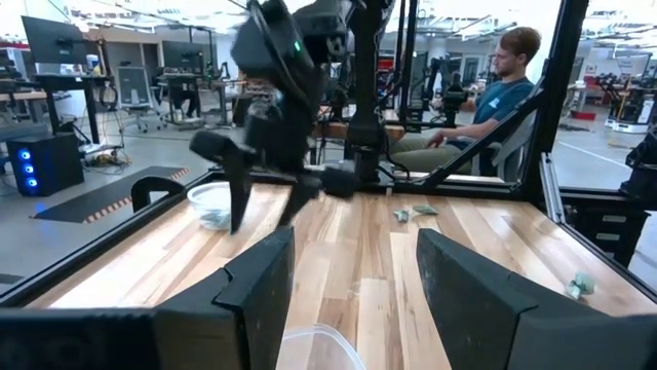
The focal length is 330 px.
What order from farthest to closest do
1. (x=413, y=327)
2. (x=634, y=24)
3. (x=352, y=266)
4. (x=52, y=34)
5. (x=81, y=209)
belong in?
(x=634, y=24) > (x=52, y=34) > (x=81, y=209) > (x=352, y=266) > (x=413, y=327)

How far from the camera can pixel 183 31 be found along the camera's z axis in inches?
183.60

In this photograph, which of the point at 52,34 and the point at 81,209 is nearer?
the point at 81,209

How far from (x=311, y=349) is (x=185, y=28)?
532.8cm

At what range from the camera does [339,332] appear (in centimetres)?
35.3

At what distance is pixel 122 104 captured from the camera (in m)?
4.30

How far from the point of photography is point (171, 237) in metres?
0.53

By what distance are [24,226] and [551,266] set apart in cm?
308.9

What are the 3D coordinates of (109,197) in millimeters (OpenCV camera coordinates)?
(-1911, 86, 2843)

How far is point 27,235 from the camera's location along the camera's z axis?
7.194 feet

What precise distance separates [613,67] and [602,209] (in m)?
4.65

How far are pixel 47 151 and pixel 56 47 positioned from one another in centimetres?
120.2

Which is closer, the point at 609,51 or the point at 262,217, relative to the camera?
the point at 262,217

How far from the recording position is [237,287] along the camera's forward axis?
0.221 ft

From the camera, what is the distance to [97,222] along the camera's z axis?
240.8 cm

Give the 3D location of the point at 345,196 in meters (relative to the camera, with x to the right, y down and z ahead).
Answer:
(0.016, 0.010, 0.365)

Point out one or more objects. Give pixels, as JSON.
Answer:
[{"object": "person", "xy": [493, 93]}]

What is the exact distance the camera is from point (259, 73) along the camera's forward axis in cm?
31.7
